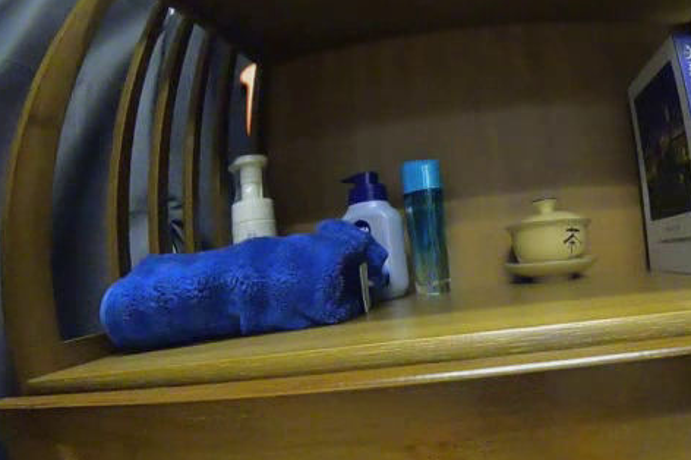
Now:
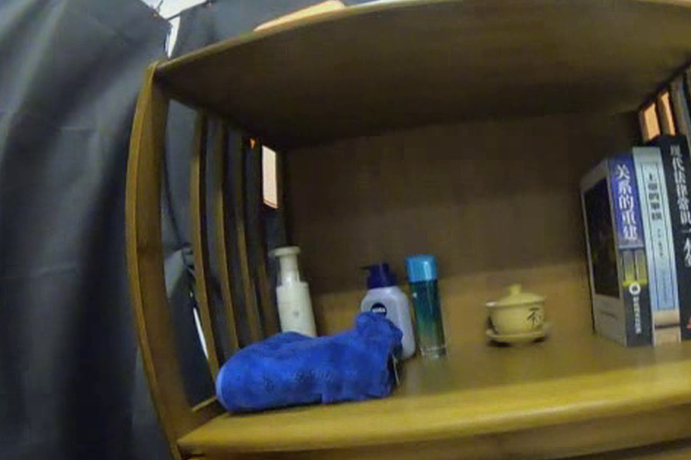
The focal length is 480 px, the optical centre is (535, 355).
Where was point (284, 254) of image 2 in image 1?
[246, 163]
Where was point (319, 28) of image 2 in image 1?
out of view
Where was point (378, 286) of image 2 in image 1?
[362, 200]
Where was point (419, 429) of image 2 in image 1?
[363, 358]
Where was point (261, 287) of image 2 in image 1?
[211, 205]
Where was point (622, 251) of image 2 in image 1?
out of view
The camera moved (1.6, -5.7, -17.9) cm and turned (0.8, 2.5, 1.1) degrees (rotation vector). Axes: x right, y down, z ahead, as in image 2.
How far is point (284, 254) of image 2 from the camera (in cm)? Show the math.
Same point in image 1: (246, 163)
Lens distortion: too large to triangulate
Depth by eye ≈ 54.6 cm
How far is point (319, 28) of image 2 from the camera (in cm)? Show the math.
Same point in image 1: out of view, so can't triangulate
Depth by eye ≈ 28.3 cm
